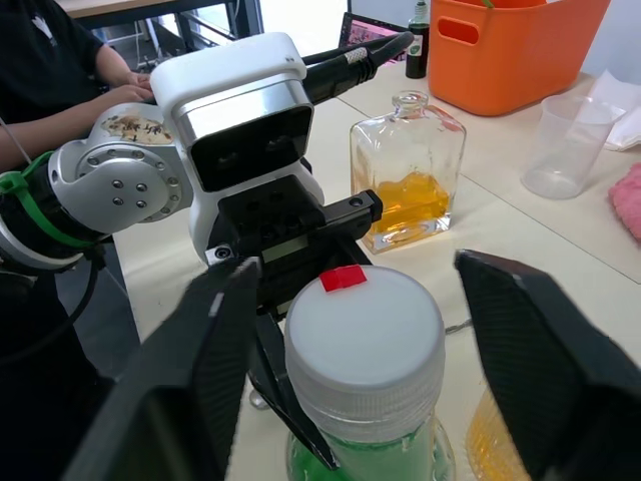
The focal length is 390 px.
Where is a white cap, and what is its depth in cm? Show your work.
Location: (367, 321)
Opposite edges: (365, 267), (365, 442)
Size in the image = 442 − 267 = 175 px
True size ≈ 4.1 cm
Depth = focal length × true size / size in the image = 390 × 4.1 / 175 = 9.1 cm
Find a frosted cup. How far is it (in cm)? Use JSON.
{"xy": [561, 151], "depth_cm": 40.5}
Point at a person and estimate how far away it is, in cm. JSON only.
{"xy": [60, 60], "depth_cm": 93.1}
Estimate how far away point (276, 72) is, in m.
0.11
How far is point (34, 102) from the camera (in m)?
0.86
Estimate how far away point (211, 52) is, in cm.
11.2
